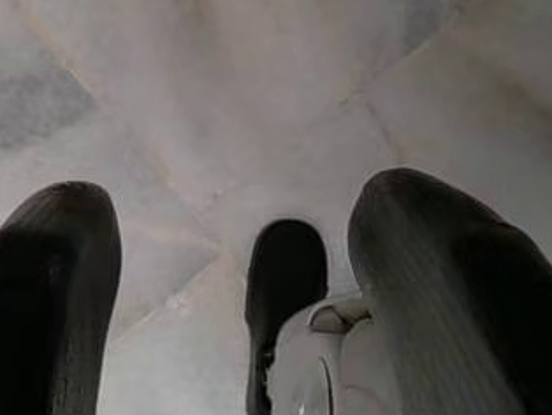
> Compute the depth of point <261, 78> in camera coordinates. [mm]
about 661 mm
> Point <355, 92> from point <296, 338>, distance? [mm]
about 340 mm
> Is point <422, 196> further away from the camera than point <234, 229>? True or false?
false
